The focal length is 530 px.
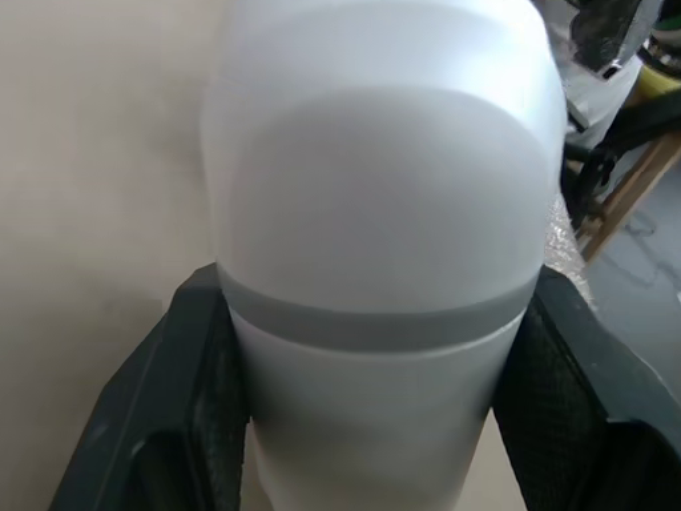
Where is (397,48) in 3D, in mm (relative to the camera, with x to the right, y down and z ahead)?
(6, -22, 56)

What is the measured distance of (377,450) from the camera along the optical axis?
0.074 m

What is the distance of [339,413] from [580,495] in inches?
1.20

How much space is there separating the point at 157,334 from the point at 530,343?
0.049m

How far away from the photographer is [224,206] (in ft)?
0.205

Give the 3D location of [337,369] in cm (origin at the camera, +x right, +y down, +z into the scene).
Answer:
(0.0, 1.4, 6.5)

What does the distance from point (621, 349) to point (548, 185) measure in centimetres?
2.2

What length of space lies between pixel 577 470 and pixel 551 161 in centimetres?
3.7

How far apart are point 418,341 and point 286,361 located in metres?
0.017

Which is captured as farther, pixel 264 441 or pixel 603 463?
pixel 264 441

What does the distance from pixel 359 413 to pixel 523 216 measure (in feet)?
0.107

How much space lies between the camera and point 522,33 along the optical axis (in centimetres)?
6.1

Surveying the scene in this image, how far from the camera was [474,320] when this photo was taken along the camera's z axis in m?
0.063

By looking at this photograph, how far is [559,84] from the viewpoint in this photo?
0.214 ft

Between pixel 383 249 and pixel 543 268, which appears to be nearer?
pixel 383 249

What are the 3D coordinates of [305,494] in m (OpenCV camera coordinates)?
(-0.006, 0.038, 0.084)

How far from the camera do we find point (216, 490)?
63 millimetres

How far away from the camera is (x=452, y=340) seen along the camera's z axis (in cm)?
6.4

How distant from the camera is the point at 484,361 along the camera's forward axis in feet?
0.225

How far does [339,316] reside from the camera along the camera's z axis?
62 millimetres
